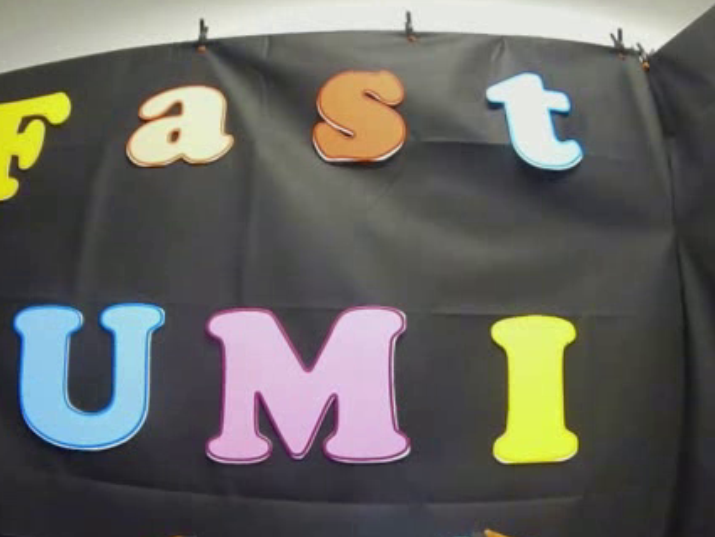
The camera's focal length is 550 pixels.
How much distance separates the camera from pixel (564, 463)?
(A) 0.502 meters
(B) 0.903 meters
(B) 0.903 meters
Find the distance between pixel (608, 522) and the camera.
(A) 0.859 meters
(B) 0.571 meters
(A) 0.859 meters
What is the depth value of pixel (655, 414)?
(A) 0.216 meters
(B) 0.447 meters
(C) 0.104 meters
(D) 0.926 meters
(D) 0.926 meters
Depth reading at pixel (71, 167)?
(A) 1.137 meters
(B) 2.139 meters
(A) 1.137 meters
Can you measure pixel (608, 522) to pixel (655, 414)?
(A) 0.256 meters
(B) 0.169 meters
(A) 0.256 meters
